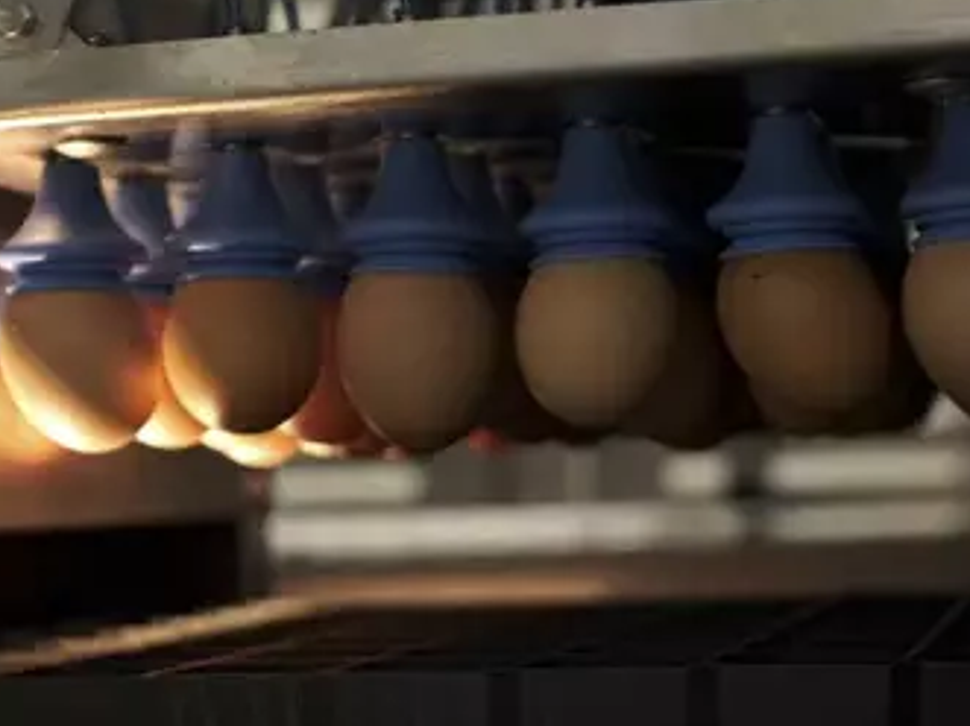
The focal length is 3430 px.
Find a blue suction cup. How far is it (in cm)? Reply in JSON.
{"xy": [789, 194], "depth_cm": 85.2}
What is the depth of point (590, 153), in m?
0.872
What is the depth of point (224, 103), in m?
0.848
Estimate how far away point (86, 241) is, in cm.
87.7
